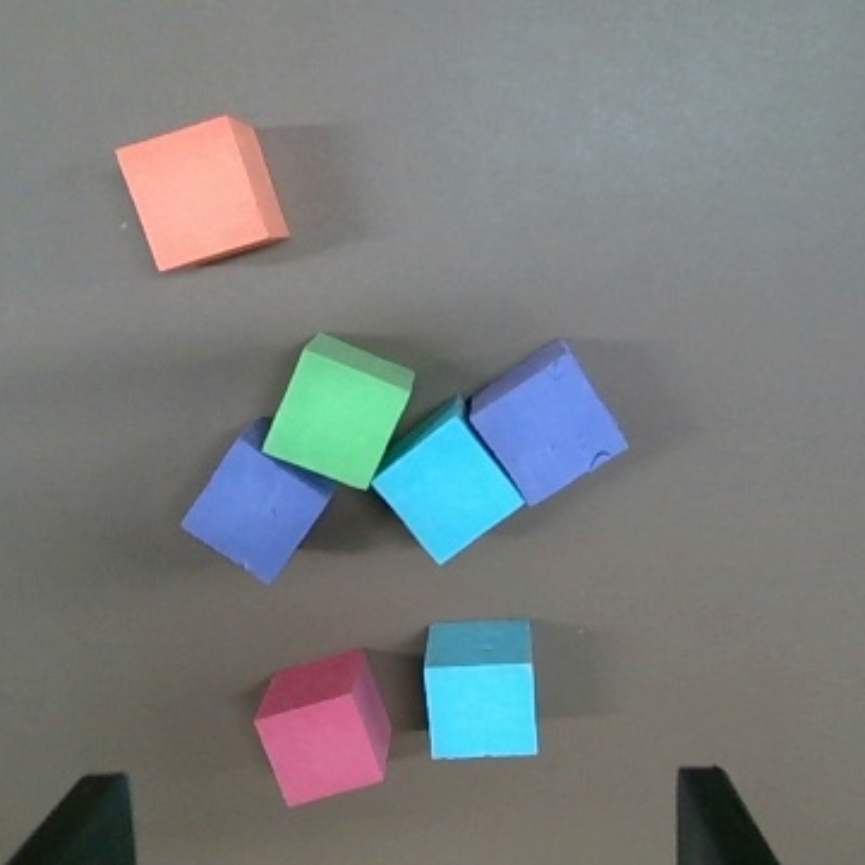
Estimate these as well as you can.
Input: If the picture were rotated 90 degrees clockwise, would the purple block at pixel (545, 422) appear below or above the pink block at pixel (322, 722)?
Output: below
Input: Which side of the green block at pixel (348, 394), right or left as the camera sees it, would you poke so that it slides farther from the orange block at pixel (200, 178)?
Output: left
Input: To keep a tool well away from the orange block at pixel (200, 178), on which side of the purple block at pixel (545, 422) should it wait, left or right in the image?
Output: right
